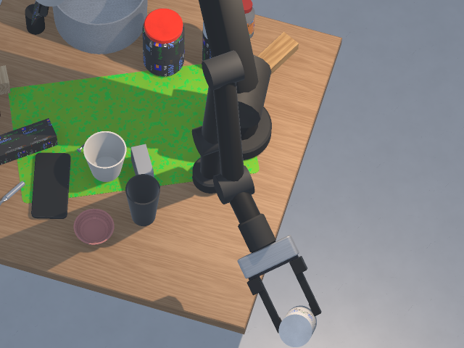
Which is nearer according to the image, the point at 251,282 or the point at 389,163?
the point at 251,282

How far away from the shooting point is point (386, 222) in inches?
193.91

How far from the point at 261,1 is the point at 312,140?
1.328ft

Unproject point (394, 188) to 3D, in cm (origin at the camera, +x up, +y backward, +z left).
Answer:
(-3.5, -496.8, -37.6)

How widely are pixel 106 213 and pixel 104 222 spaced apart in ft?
0.066

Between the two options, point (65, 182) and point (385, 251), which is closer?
point (65, 182)

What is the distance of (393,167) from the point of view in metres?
4.995

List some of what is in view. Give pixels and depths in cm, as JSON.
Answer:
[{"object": "cup", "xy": [105, 155], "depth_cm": 429.6}, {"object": "jar", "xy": [163, 42], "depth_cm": 428.3}]

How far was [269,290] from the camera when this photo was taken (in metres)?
4.834

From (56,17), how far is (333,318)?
0.963 metres

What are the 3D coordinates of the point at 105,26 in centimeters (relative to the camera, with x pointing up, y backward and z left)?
(29.8, -432.6, 25.6)

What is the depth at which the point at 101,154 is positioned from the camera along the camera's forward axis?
14.083 ft

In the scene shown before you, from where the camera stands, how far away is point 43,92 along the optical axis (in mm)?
4373

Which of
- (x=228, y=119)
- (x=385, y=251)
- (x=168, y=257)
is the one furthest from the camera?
(x=385, y=251)

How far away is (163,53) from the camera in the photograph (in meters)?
4.313

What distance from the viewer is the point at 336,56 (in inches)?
174.60

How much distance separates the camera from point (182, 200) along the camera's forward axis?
426.0 centimetres

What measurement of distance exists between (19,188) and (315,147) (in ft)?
3.237
